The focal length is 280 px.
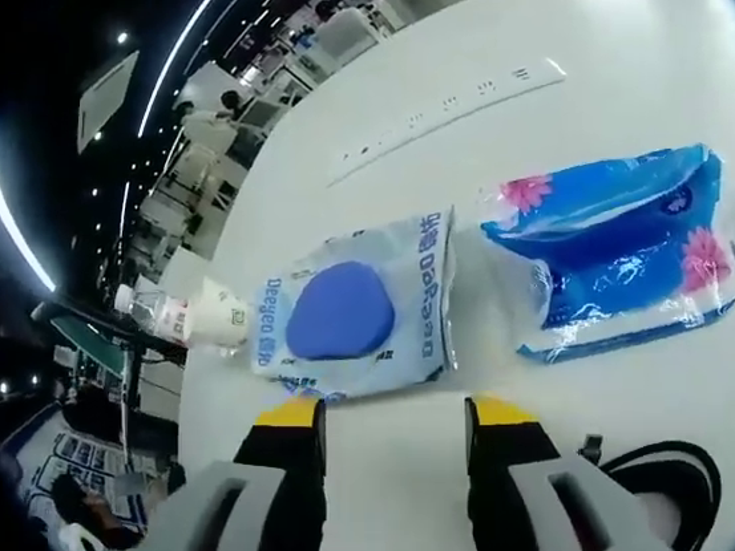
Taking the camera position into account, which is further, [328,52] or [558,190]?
[328,52]

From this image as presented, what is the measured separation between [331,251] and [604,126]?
23.8cm

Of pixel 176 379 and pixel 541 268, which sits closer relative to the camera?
pixel 541 268

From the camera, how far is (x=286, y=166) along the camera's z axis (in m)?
0.50

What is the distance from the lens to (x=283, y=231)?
37.0 cm

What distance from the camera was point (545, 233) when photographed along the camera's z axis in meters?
0.10

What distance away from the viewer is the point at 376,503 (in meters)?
0.14

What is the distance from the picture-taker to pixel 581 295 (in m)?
0.10

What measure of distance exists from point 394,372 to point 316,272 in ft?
0.39

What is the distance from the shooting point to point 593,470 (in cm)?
4.4

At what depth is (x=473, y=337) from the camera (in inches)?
5.69

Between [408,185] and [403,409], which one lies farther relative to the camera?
[408,185]

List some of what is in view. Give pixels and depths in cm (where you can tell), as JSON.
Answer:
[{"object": "worktop", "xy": [402, 499], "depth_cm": 12.6}, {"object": "blue tissue pack", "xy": [621, 254], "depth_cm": 9.0}, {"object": "water bottle", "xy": [149, 311]}, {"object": "paper cup", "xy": [215, 320], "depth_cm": 25.4}, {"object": "coiled black cable", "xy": [654, 486]}]

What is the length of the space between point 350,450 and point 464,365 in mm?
100

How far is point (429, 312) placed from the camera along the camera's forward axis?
145mm

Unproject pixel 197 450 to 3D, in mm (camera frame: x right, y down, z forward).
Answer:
(-301, 294, 346)

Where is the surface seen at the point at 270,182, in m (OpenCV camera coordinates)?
(-0.201, -0.189, 0.529)

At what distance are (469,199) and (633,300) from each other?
12.8 centimetres
